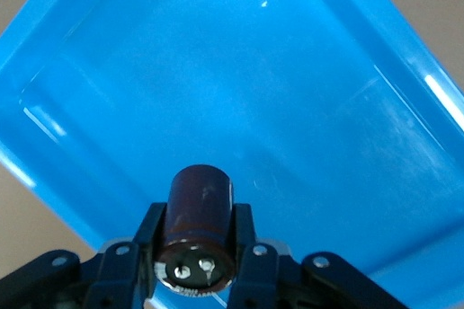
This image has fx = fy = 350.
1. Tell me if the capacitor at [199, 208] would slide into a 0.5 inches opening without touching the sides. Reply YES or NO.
NO
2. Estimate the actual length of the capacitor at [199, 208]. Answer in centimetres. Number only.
5.0
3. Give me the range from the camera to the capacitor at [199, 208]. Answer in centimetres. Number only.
13.2
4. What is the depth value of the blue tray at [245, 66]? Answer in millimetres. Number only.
229
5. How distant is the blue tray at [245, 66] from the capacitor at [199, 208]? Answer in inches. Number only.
4.7
